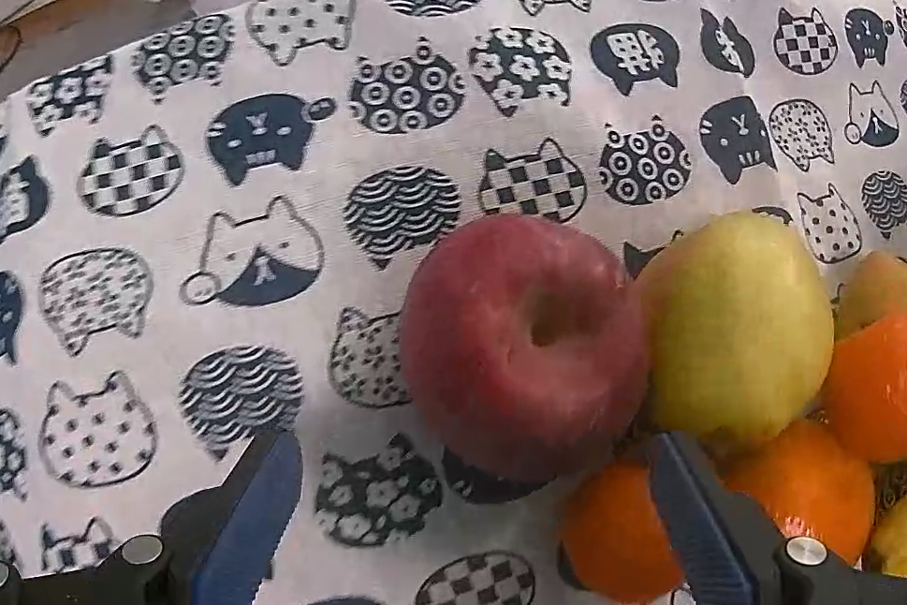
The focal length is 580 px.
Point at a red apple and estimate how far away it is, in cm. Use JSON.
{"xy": [524, 332], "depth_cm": 13.7}
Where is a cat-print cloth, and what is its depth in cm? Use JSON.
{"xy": [166, 256], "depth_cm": 17.5}
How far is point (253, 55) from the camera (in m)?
0.193
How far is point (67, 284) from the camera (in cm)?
16.0
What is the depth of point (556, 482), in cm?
18.4
